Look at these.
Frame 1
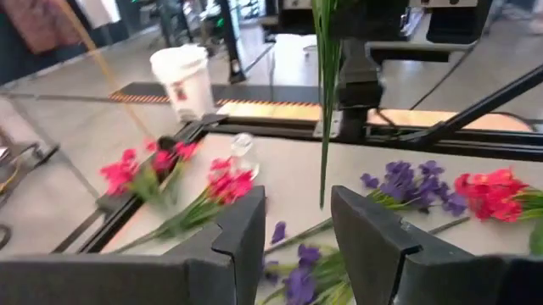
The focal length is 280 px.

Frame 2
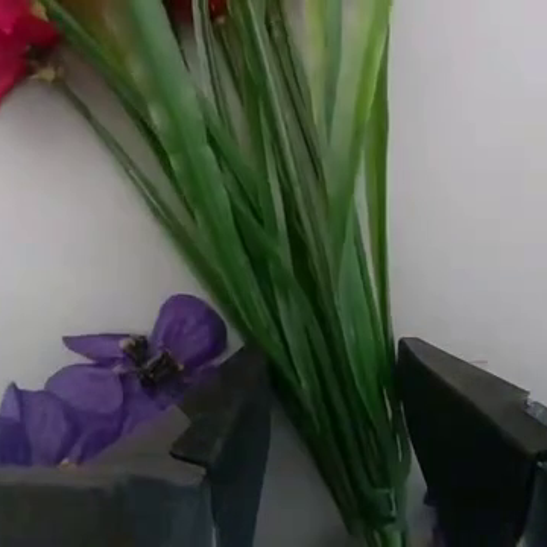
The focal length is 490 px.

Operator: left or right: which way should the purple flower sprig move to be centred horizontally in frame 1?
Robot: left
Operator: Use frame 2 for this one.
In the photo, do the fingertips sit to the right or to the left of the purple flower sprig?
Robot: right
